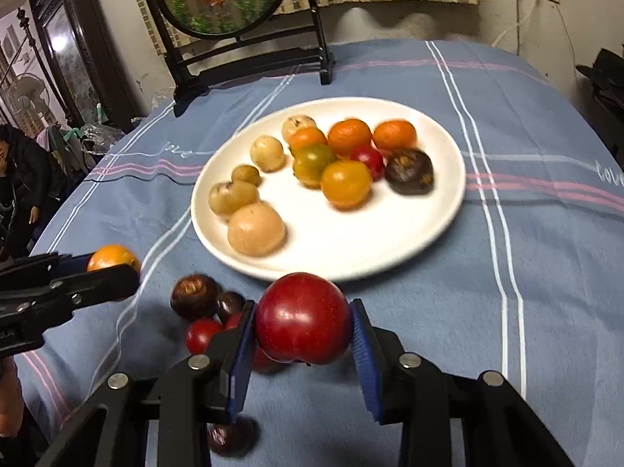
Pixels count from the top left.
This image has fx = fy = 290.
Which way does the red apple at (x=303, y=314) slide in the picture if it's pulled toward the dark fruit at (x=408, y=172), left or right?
right
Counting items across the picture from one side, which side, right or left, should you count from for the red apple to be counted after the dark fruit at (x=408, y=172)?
right
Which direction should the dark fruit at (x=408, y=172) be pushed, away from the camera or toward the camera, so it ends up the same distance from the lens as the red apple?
toward the camera
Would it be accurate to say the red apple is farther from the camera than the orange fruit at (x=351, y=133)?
no
